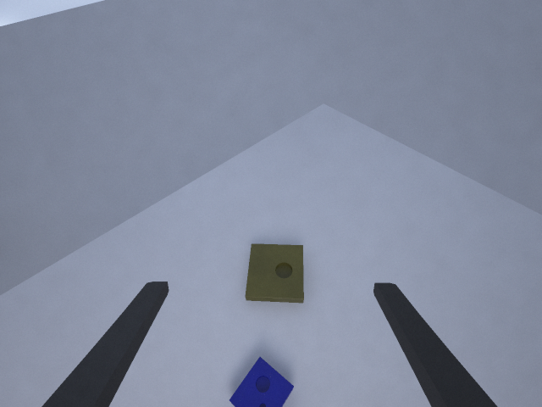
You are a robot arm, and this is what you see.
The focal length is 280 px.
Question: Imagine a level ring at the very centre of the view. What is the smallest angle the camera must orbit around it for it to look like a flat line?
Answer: 51°

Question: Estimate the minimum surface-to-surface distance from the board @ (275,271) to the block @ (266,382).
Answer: 86 millimetres

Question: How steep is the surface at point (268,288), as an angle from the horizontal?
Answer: 0°

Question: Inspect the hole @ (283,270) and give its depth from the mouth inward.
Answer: 10 millimetres

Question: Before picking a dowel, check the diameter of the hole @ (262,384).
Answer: 19 millimetres

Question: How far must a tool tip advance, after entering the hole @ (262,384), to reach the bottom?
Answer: 6 millimetres

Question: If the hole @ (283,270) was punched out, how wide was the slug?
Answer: 29 millimetres

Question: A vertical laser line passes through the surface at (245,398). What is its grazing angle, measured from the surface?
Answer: 90°

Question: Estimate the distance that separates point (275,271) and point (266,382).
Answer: 166 millimetres

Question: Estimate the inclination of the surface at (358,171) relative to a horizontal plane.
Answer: 0°

